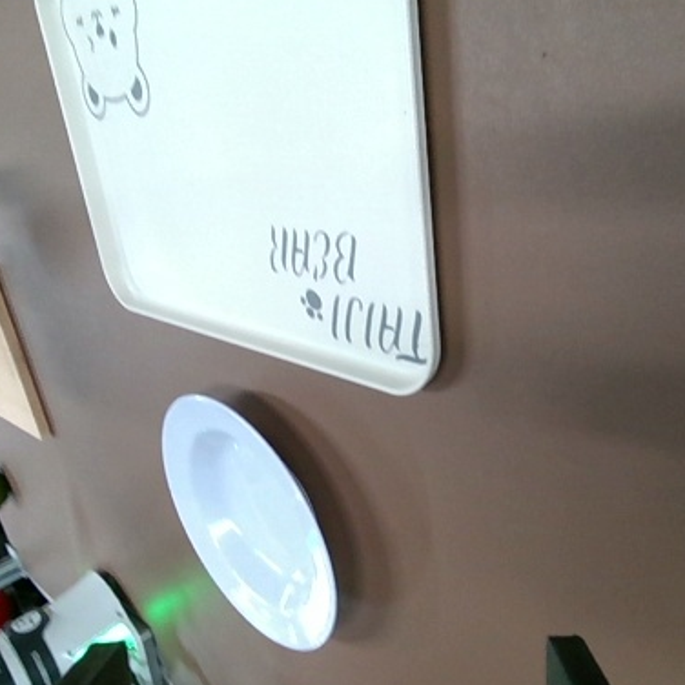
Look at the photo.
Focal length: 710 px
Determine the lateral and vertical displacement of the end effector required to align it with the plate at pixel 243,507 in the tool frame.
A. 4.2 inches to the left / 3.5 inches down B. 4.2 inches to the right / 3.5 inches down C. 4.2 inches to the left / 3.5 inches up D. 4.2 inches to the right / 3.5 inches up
A
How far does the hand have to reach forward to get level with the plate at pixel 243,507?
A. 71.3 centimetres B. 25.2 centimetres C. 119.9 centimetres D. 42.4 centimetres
D
